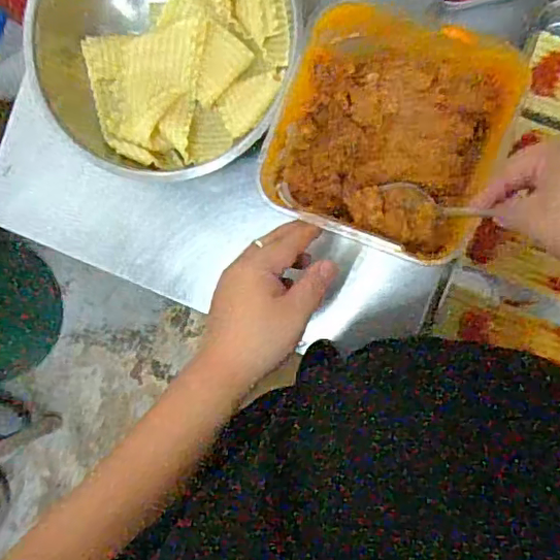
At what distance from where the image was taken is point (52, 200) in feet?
2.26

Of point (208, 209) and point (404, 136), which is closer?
point (404, 136)

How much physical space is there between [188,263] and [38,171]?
202 millimetres

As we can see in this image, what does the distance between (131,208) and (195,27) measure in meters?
0.21

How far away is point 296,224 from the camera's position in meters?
0.47

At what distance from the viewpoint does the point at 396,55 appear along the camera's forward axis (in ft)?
1.58

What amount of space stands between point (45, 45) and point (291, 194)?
2.452ft

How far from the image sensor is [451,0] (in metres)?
0.57

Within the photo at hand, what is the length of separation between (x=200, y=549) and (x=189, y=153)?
0.39 meters

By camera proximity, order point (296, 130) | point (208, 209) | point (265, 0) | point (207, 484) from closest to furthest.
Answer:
point (207, 484), point (296, 130), point (265, 0), point (208, 209)

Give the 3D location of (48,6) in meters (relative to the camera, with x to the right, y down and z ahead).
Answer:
(-0.403, -0.477, 1.038)

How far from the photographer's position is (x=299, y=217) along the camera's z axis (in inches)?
18.46

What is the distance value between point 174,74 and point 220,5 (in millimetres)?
82

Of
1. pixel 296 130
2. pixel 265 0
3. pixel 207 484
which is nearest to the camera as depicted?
pixel 207 484

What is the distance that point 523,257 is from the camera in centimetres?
59.5

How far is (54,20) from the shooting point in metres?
1.04

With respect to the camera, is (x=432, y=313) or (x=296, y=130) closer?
(x=296, y=130)

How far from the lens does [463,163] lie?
0.48 metres

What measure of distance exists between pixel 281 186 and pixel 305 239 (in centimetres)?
6.1

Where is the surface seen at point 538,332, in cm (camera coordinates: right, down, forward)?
(27.0, 5.5, 59.3)

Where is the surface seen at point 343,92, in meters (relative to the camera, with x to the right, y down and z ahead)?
(0.055, -0.161, 0.500)

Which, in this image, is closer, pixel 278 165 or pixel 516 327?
pixel 278 165

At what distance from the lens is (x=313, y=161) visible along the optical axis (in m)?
0.52
